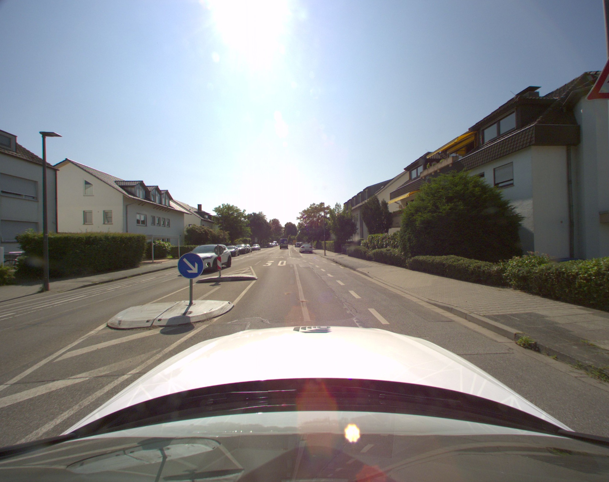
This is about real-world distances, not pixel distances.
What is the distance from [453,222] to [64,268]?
19.0m

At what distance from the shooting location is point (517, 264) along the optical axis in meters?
6.19

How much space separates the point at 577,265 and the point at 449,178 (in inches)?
266

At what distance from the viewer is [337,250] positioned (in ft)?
98.7

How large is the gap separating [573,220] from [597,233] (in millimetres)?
1178

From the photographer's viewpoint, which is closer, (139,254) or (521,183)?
(521,183)

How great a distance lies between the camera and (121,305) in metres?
6.49

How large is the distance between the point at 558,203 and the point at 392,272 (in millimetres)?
8408

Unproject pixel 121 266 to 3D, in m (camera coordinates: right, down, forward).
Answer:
(-12.84, 1.82, 15.59)

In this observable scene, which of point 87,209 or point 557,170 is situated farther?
point 87,209

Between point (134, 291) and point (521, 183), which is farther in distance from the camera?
point (521, 183)

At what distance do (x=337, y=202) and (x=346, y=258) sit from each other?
39.4 feet

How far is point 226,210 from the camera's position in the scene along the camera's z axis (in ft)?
169

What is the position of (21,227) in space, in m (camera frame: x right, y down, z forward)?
(-19.40, -0.81, 15.41)

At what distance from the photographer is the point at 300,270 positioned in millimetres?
13269

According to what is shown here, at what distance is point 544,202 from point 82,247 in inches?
931

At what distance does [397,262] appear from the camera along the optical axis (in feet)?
41.8

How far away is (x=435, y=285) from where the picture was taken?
25.0 ft

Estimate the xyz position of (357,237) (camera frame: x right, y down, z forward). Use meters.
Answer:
(8.08, -0.38, 37.43)

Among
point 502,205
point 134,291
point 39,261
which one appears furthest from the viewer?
point 39,261

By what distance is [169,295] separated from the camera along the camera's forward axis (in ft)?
25.0

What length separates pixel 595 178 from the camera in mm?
9787

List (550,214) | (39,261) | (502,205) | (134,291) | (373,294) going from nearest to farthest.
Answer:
(373,294)
(134,291)
(502,205)
(550,214)
(39,261)
